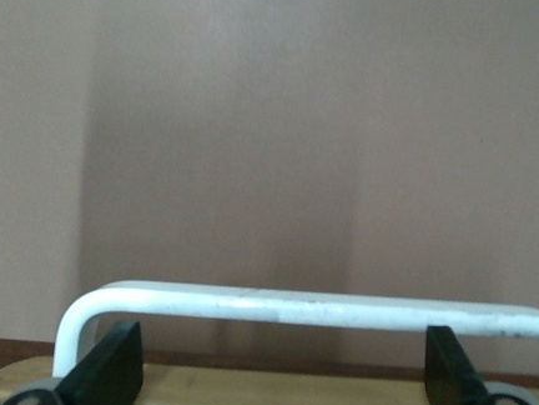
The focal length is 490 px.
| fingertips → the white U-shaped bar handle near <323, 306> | 3 cm. |
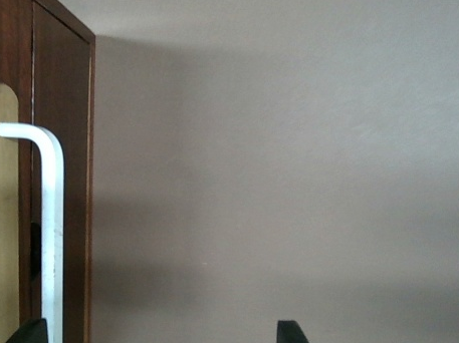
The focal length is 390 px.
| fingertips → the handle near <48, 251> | 8 cm. |
